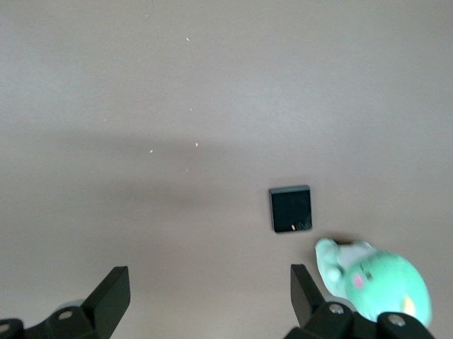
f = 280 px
The horizontal and vertical correction to target the green plush dinosaur is 8 in right and 4 in down.
The forward distance from the fingertips along the tool axis to the green plush dinosaur is 7 in.
